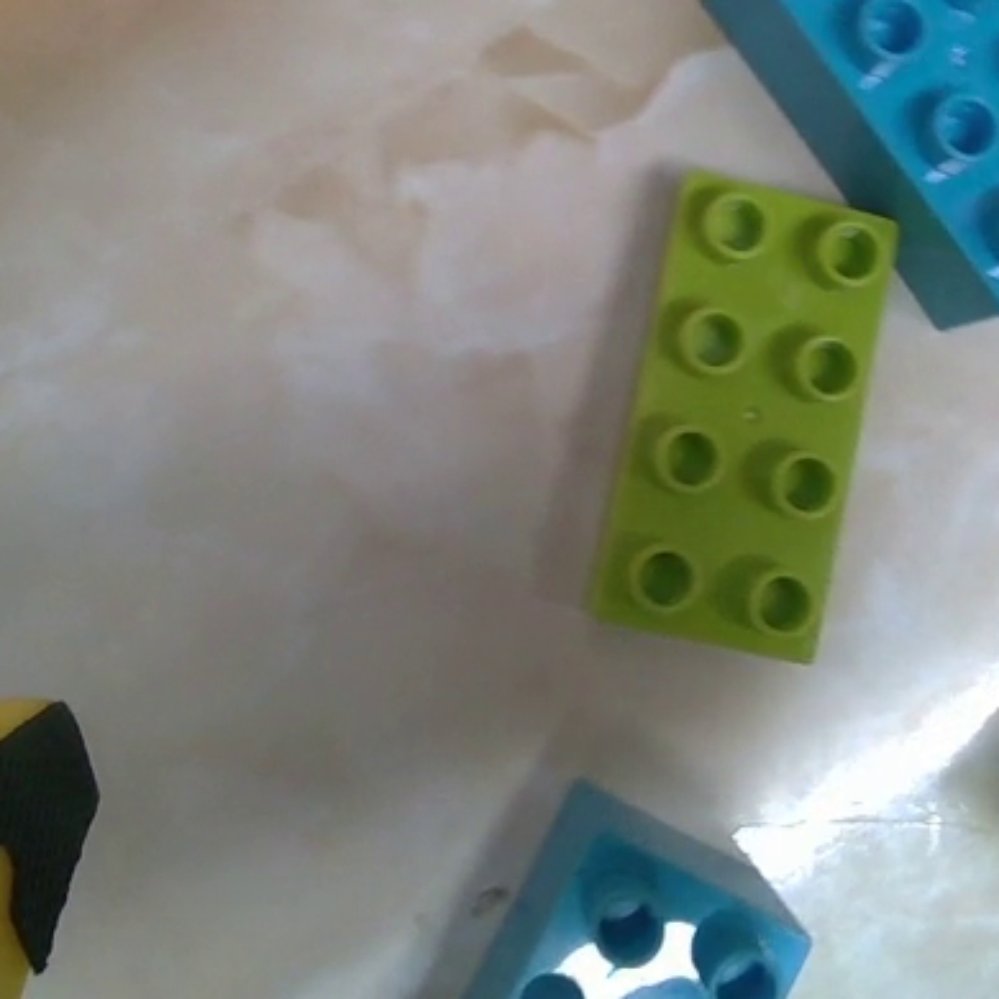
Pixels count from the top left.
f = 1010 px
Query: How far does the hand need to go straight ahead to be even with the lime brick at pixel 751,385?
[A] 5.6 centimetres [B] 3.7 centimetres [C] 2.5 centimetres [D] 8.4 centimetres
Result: [A] 5.6 centimetres
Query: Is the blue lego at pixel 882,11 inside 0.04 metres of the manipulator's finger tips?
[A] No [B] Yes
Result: [A] No
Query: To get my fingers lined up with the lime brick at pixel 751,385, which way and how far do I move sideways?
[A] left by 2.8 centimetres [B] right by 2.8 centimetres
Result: [B] right by 2.8 centimetres
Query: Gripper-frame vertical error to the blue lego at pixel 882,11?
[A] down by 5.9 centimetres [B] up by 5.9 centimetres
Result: [B] up by 5.9 centimetres
